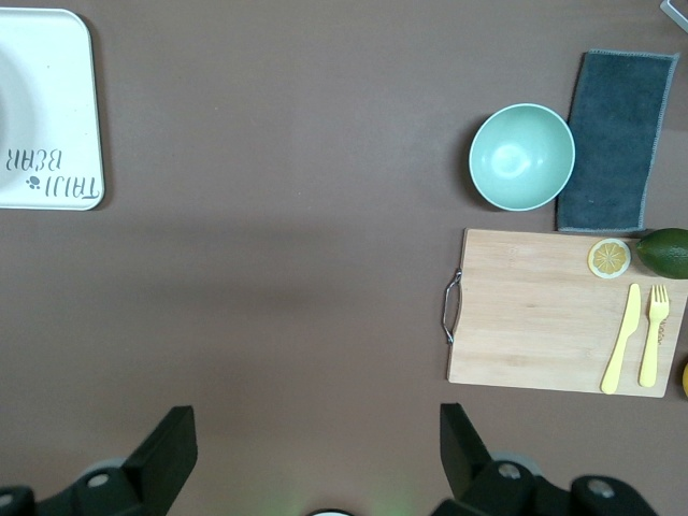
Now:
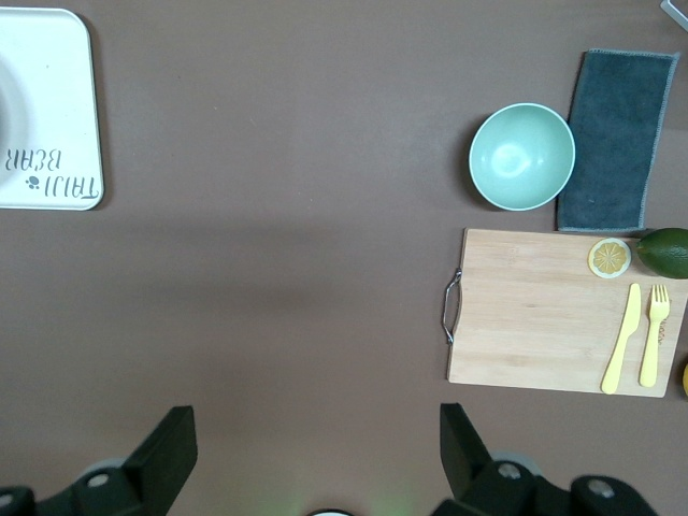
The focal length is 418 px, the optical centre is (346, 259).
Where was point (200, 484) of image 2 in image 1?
[200, 484]
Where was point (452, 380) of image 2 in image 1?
[451, 380]
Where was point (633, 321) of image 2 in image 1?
[633, 322]
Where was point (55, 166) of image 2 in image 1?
[56, 166]
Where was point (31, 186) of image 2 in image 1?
[32, 186]
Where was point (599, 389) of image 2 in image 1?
[598, 389]
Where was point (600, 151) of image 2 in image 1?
[600, 151]
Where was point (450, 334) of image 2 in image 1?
[450, 334]
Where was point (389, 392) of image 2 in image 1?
[389, 392]
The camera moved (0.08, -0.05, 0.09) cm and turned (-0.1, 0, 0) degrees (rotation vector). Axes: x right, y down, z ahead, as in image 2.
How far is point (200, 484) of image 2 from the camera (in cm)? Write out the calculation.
Same point in image 1: (200, 484)
Lens distortion: small
Corrected for the turn = (200, 484) rotated by (0.1, 0, 0) degrees = (200, 483)
Disparity in y = 483 - 484 = -1 px, too small to triangulate
Estimated depth ≈ 69.4 cm
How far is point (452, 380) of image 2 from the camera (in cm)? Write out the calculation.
Same point in image 1: (451, 380)
Lens distortion: small
Corrected for the turn = (451, 380) rotated by (0.1, 0, 0) degrees = (451, 379)
Disparity in x = 451 - 452 = -1 px, too small to triangulate
Estimated depth ≈ 62.8 cm
